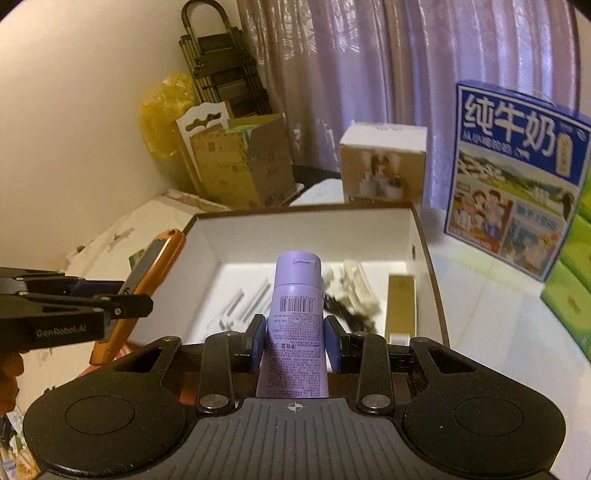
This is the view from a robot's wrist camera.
Comparing pixel <372, 269> with pixel <118, 140>, the nearer to the camera is pixel <372, 269>.
The estimated depth of the purple tube at pixel <296, 321> from the camera is 13.0 centimetres.
Taking depth into account, the knife at pixel <148, 273> and the purple tube at pixel <296, 321> are 14.3 centimetres apart.
From the viewpoint of this photo, the knife at pixel <148, 273> is 20.5 centimetres away.
The camera sees pixel <415, 248> at a depth of 34.7 centimetres.
